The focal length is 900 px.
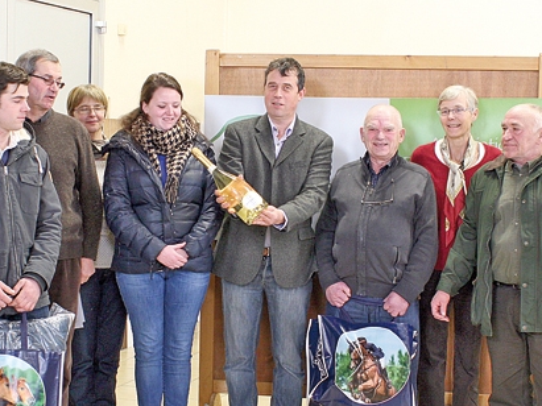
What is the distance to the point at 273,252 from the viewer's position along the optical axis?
11.5ft

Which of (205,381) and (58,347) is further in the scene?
(205,381)

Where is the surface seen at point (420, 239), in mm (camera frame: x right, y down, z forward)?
(557, 136, 3367)

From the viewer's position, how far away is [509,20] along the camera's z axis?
6791 millimetres

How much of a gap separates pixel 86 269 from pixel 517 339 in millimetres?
1633

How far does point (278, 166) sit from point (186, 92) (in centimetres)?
337

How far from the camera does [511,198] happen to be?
10.6 feet

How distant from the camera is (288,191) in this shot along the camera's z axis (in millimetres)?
3505

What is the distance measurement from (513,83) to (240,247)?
1.37m

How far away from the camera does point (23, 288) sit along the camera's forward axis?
284 cm

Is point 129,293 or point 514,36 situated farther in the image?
point 514,36

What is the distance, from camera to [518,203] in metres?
3.22

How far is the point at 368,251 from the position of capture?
11.0 feet

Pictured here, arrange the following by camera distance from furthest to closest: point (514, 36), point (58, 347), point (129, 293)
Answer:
point (514, 36) → point (129, 293) → point (58, 347)

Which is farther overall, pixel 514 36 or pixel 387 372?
pixel 514 36

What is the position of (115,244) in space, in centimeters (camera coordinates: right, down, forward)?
(-62, 16, 356)

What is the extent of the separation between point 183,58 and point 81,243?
350 centimetres

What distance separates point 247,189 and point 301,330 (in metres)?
0.64

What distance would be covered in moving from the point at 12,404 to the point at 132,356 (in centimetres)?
299

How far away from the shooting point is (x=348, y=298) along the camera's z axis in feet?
11.2

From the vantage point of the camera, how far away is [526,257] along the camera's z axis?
319cm

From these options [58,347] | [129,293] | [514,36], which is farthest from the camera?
[514,36]

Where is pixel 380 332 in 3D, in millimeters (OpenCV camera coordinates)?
(405, 481, 3334)
